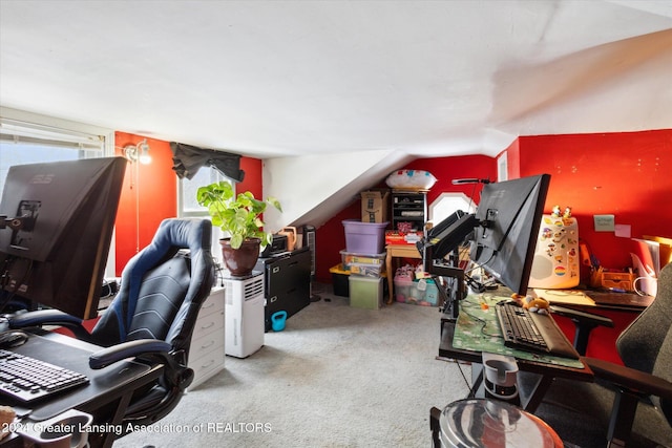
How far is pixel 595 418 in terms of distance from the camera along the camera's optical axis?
115cm

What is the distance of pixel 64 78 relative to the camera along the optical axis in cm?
153

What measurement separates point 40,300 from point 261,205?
214 cm

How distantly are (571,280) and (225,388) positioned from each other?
241 cm

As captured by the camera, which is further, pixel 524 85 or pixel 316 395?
pixel 316 395

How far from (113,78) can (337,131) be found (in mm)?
1578

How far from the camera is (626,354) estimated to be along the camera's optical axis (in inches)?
51.7

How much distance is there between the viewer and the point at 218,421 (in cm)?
189

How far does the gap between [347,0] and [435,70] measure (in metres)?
0.67

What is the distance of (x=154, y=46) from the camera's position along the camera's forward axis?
4.02 feet

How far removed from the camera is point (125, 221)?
8.61 feet

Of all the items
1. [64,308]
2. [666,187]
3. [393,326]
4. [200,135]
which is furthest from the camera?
[393,326]

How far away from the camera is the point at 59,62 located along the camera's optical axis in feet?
4.48

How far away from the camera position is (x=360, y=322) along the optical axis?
3.51 m

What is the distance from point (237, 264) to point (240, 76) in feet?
5.38

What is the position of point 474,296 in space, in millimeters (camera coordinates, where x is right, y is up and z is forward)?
(758, -398, 1750)

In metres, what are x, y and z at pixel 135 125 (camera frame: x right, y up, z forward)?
(-1.52, 0.75, 2.42)

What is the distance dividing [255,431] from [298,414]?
0.27 meters

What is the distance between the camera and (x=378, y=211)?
14.1 feet

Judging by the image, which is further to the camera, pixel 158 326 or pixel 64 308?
pixel 158 326

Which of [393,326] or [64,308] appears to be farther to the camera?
[393,326]

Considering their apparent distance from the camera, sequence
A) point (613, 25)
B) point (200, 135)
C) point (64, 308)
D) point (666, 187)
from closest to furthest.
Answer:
point (64, 308) → point (613, 25) → point (666, 187) → point (200, 135)

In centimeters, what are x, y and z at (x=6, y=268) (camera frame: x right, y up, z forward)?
(-94, -13, 91)
